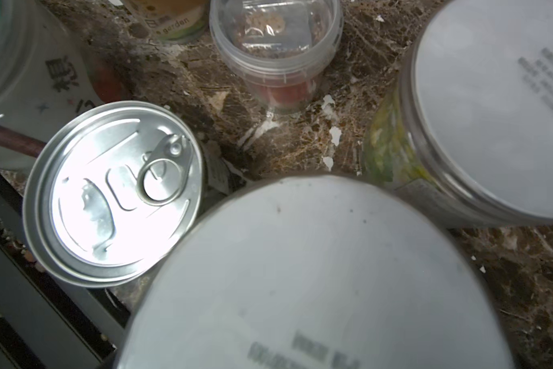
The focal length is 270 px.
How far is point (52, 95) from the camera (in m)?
0.131
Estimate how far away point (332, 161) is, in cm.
18.6
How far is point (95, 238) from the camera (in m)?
0.113
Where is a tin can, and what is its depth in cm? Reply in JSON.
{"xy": [125, 179], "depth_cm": 12.0}
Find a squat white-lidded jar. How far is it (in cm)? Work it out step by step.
Pixel: (313, 286)
Opposite edges: (153, 280), (480, 280)
Apparent span = 480 - 153 = 327 px
True span ≈ 7.8 cm
Distance = focal length × true span / apparent span = 270 × 7.8 / 327 = 6.4 cm
